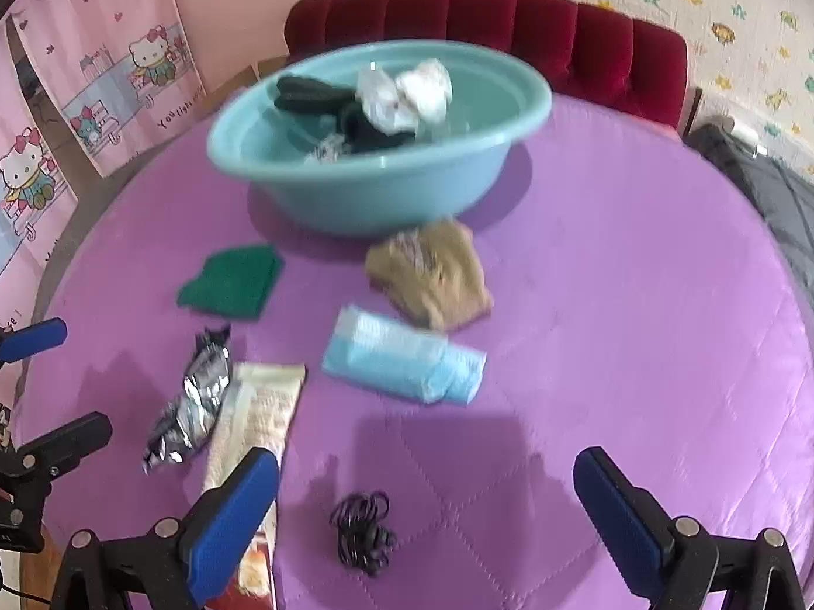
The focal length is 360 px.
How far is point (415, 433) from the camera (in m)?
0.193
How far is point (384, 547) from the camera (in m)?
0.157
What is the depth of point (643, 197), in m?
0.273
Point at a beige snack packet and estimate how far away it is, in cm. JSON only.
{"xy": [254, 411], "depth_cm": 18.7}
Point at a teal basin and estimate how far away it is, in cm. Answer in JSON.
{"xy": [377, 198], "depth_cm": 20.3}
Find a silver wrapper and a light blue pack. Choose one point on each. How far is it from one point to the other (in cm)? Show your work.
Silver wrapper: pixel (193, 403), depth ~ 18.7 cm
Light blue pack: pixel (404, 362), depth ~ 18.0 cm
Difference in the image plane ~ 13.6 cm
Depth difference = 18.7 - 18.0 = 0.7 cm
Distance = sqrt(difference in the image plane**2 + depth difference**2) = sqrt(13.6**2 + 0.7**2) = 13.6 cm
